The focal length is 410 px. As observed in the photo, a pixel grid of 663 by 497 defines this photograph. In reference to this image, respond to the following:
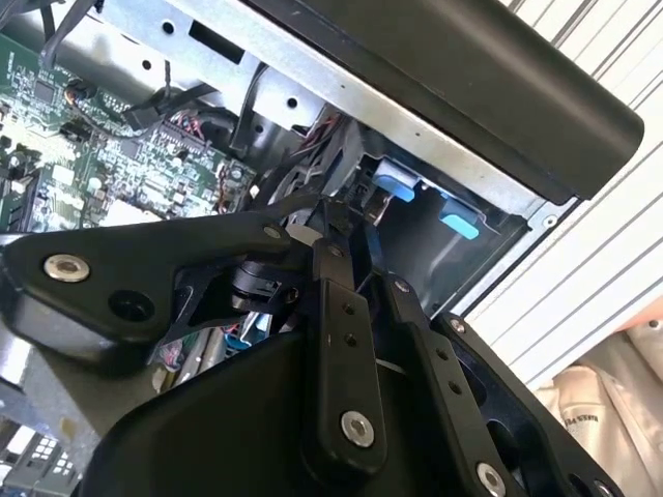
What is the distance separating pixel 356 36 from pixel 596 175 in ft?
0.30

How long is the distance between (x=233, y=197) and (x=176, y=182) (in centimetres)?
4.2

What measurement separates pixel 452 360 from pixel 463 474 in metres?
0.03

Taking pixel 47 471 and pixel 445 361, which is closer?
pixel 445 361

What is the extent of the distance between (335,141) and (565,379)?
1.911ft

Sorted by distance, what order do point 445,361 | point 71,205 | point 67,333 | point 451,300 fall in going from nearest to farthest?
point 67,333, point 445,361, point 451,300, point 71,205

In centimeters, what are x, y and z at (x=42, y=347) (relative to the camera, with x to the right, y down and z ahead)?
(-4.5, 1.5, 6.3)

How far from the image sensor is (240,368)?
0.07 metres

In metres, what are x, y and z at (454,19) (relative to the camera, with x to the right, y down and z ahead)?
(0.035, -0.065, 0.115)

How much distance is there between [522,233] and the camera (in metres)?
0.15

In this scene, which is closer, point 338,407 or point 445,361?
point 338,407

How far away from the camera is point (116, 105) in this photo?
0.27 m

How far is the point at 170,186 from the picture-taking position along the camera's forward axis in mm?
299

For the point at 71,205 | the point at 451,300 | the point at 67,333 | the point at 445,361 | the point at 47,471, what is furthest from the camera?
the point at 47,471

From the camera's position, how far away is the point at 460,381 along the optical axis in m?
0.09

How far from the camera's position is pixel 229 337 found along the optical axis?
0.854 feet

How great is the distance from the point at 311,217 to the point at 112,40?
0.698 ft

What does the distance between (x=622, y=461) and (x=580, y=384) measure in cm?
10.2

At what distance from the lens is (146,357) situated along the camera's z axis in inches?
2.64

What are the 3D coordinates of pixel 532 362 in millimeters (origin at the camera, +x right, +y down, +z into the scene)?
(219, 125, 440)

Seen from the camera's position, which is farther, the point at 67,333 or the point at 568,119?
the point at 568,119

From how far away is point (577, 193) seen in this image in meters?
0.14

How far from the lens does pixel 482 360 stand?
0.10 metres
